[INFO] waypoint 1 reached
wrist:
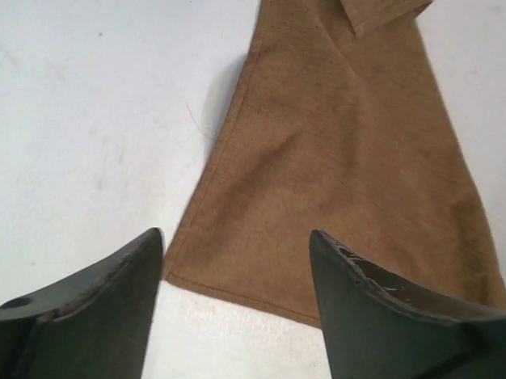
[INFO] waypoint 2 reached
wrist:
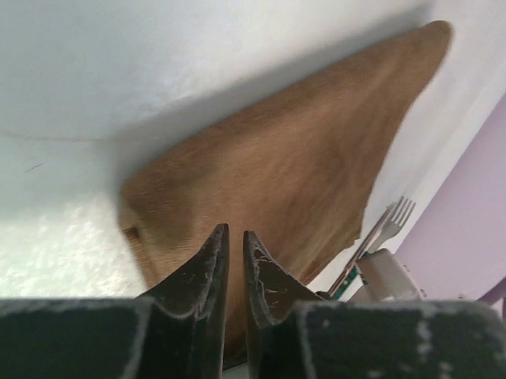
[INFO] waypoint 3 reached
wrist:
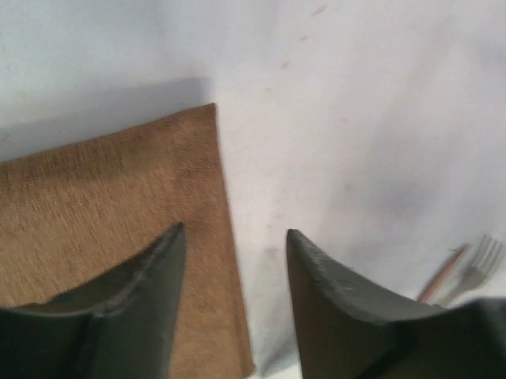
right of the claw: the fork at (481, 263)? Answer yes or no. Yes
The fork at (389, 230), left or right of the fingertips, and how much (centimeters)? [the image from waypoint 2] Right 23.5 centimetres
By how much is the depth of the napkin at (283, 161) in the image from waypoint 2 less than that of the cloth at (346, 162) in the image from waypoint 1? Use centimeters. 16.5 centimetres
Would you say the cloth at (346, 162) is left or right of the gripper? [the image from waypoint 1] Right
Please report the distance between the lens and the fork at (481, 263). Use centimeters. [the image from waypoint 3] 39.6 centimetres
